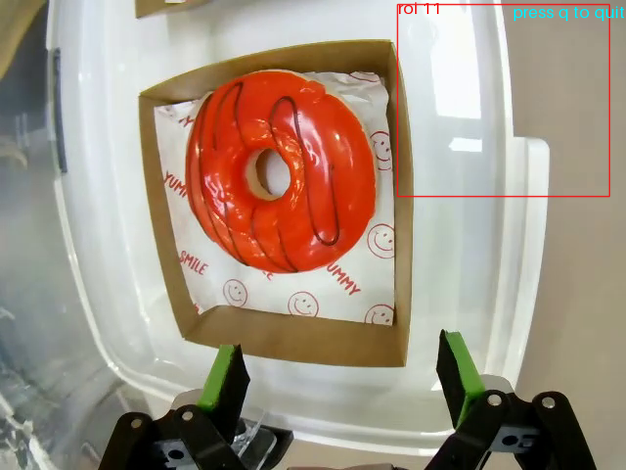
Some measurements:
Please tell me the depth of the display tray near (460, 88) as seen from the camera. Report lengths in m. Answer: 0.140 m
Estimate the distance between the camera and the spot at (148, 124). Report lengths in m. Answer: 0.167 m
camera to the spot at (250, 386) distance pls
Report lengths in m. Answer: 0.225 m
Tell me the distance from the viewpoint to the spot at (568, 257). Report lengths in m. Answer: 0.149 m
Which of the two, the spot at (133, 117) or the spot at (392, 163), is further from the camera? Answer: the spot at (133, 117)
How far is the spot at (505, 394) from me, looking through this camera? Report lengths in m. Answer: 0.087 m
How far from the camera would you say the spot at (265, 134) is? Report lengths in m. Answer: 0.138 m
